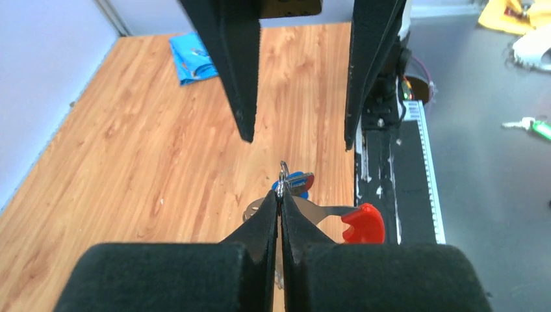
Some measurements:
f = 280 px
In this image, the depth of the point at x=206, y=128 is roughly 608 millimetres.
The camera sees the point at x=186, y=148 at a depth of 588 millimetres.
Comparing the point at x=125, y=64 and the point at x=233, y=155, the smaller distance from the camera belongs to the point at x=233, y=155.
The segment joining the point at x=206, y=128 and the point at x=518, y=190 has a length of 575 millimetres.
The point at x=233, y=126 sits 598 millimetres from the camera.
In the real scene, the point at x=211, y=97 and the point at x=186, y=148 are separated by 143 millimetres, point to point.
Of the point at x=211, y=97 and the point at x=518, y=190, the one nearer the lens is the point at x=518, y=190.
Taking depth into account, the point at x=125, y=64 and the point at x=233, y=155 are 481 millimetres apart.
